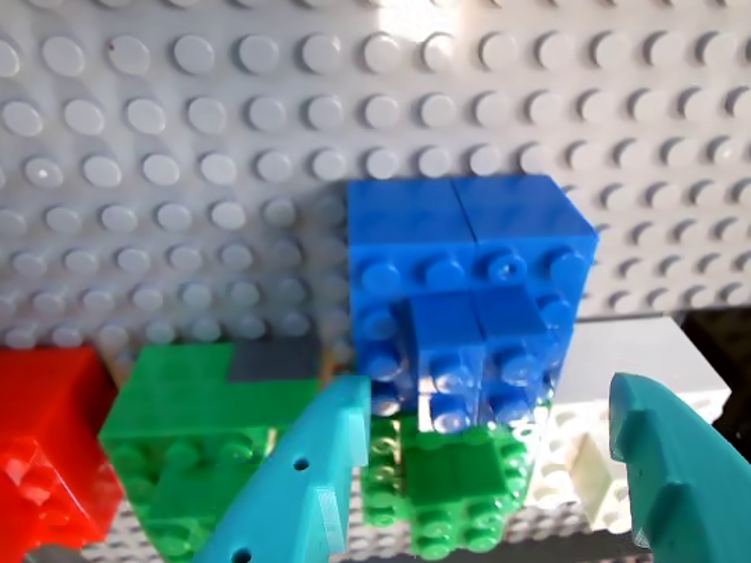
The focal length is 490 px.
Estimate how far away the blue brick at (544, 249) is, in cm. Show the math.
Actual size ≈ 1.5 cm
Edge pixels: (476, 253), (596, 247)
Size in pixels = sqrt((596 - 476)^2 + (253 - 247)^2) = 120 px
Distance = focal length * actual size / size in pixels = 490 * 1.5 / 120 = 6.1 cm
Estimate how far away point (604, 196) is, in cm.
7.7
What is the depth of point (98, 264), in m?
0.074
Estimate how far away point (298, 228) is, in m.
0.075
